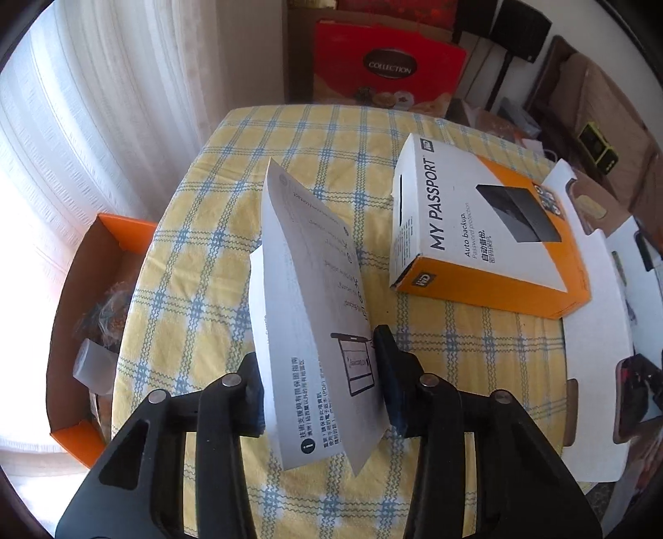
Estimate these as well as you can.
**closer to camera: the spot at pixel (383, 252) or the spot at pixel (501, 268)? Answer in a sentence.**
Between the spot at pixel (383, 252) and the spot at pixel (501, 268), the one closer to the camera is the spot at pixel (501, 268).

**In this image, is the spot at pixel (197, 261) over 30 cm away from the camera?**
no

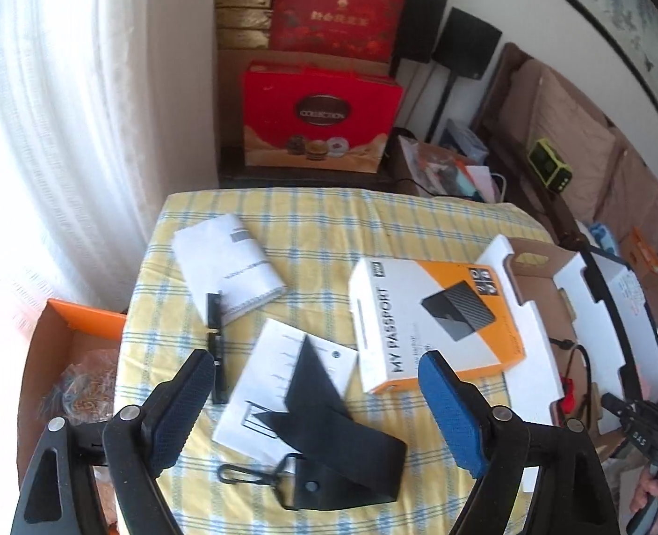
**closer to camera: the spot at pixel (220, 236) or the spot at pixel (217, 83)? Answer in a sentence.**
Between the spot at pixel (220, 236) and the spot at pixel (217, 83), the one closer to the camera is the spot at pixel (220, 236).

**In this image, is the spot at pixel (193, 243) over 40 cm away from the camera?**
no

